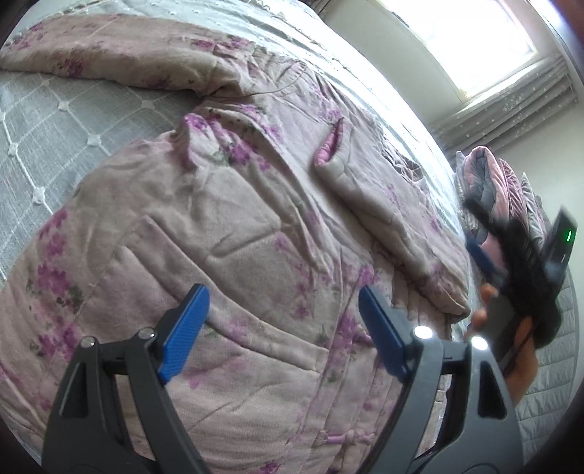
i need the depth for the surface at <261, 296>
14.6 cm.

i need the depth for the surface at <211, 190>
13.9 cm.

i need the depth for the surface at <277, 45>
36.9 cm.

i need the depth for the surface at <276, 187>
17.1 cm.

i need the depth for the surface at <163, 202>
11.7 cm.

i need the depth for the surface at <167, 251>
11.3 cm.

